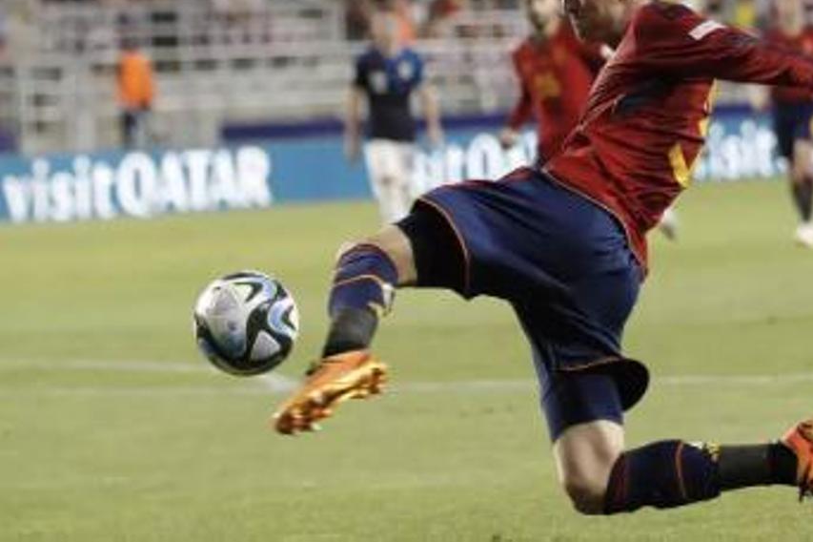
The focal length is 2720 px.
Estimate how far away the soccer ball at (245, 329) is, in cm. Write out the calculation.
Edge pixels: (193, 323), (299, 323)
Actual span ≈ 30.3 cm
Span in pixels = 299 - 193 = 106 px
Distance from the camera = focal length · actual span / span in pixels = 2720 · 30.3 / 106 = 777.5 cm
